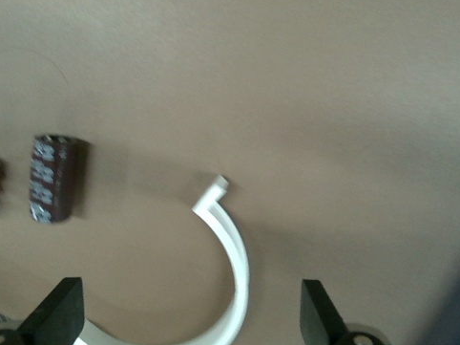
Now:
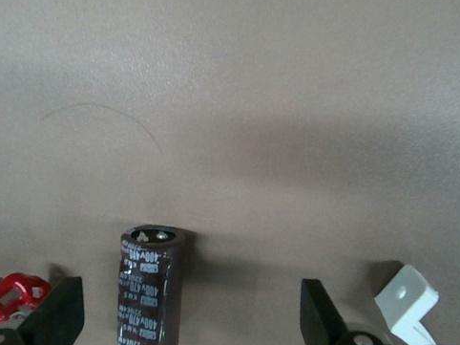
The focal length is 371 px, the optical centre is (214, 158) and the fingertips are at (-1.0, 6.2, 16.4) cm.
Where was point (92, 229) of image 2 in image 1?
[20, 134]
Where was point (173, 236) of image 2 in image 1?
[69, 140]
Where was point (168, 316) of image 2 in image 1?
[62, 190]
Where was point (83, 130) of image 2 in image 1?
[18, 66]
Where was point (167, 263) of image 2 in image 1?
[61, 155]
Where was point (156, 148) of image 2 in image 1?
[65, 83]
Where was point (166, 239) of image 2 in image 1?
[64, 142]
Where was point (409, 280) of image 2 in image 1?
[216, 179]
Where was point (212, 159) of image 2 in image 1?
[102, 94]
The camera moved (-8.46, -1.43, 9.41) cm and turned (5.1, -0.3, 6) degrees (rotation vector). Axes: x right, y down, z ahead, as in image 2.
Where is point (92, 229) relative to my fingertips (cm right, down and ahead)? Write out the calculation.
In image 1: (20, 134)
Lens distortion: small
With the camera's turn undone = (20, 134) rotated by (-5.1, 0.3, -6) degrees = (23, 187)
Shift in x = 23 - 92 = -69 px
Pixels from centre = 23 - 214 = -191 px
Depth = (focal length × move right - pixels from centre × move ahead) / shift = (371 × (-8.46) - (-191) × 9.41) / (-69) = (-3138.66 - (-1797.31)) / (-69) = -1341.35 / (-69) = 19.4 cm
Right of the camera = (x - centre x) × depth / focal length = (92 - 214) × 19.4 / 371 = -6.4 cm
Down from the camera = (y - centre y) × depth / focal length = (229 - 158) × 19.4 / 371 = 3.7 cm
Offset = (right, down, depth) - fingertips = (-6.4, 3.7, 19.4) - (-1.0, 6.2, 16.4) = (-5.4, -2.5, 3.0) cm
Between the fingers? no
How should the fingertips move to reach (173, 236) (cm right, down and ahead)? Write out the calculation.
In image 1: (69, 140)
Lens distortion: small
With the camera's turn undone = (69, 140) rotated by (-5.1, 0.3, -6) degrees = (72, 188)
Shift in x = 72 - 173 = -101 px
Pixels from centre = 72 - 214 = -142 px
Depth = (focal length × move right - pixels from centre × move ahead) / shift = (371 × (-8.46) - (-142) × 9.41) / (-101) = (-3138.66 - (-1336.22)) / (-101) = -1802.44 / (-101) = 17.8 cm
Right of the camera = (x - centre x) × depth / focal length = (173 - 214) × 17.8 / 371 = -2.0 cm
Down from the camera = (y - centre y) × depth / focal length = (236 - 158) × 17.8 / 371 = 3.7 cm
Offset = (right, down, depth) - fingertips = (-2.0, 3.7, 17.8) - (-1.0, 6.2, 16.4) = (-1.0, -2.5, 1.4) cm
Between the fingers? no
